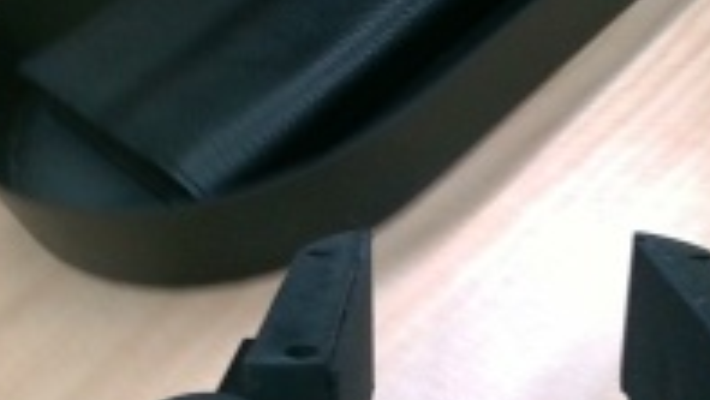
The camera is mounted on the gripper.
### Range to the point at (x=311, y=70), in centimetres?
About 21.0 cm.

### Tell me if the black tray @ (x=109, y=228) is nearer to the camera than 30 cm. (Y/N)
Y

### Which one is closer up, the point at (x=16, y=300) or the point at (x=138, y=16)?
The point at (x=16, y=300).

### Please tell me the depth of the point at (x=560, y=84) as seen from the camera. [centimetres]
Looks like 21.6 cm.

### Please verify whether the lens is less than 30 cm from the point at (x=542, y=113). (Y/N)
Y

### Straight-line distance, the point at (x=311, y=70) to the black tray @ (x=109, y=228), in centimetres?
~6.6 cm

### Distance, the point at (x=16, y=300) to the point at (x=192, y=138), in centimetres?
Roughly 6.3 cm.

